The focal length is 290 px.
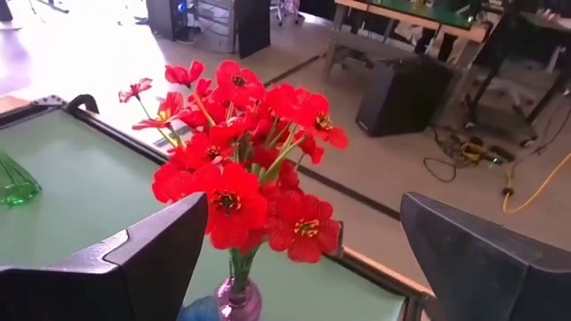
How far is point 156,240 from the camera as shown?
0.069m

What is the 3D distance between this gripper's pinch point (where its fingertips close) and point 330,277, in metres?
0.414

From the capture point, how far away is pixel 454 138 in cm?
254.8

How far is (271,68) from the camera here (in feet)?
10.472

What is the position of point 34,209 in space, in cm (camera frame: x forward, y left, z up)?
(49.6, 43.4, -9.2)

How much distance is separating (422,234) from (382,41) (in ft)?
9.566

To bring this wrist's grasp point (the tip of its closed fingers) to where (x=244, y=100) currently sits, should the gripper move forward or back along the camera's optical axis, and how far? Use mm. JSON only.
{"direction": "forward", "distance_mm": 115}

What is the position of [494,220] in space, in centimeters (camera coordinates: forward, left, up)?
(184.0, -136.0, -41.0)

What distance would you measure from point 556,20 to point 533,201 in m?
1.296

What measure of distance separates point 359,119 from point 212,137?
239.2cm

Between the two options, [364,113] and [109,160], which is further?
[364,113]

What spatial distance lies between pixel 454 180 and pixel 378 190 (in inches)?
25.85

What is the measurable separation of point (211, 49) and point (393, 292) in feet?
11.070

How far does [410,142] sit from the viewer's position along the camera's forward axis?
2.421 m

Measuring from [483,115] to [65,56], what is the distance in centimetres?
402.5

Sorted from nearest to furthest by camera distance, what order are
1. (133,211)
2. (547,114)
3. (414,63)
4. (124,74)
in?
(133,211), (414,63), (124,74), (547,114)

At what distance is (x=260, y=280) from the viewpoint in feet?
1.498

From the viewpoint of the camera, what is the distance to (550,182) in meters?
2.235

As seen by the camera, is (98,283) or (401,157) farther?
(401,157)

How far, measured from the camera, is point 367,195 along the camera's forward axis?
1865mm

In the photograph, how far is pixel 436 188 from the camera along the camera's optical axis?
2013 millimetres

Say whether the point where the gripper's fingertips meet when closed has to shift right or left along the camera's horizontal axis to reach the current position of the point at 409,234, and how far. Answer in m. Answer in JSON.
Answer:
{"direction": "right", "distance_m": 0.034}

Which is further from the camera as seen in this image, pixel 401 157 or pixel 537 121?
pixel 537 121

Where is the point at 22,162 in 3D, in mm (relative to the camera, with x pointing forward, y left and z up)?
(574, 526, -12)

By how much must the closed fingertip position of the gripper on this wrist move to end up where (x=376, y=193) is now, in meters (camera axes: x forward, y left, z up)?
(1.789, -0.596, -0.218)

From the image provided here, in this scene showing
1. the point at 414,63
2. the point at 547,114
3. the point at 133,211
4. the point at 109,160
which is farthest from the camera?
the point at 547,114

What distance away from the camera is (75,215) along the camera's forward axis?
500 millimetres
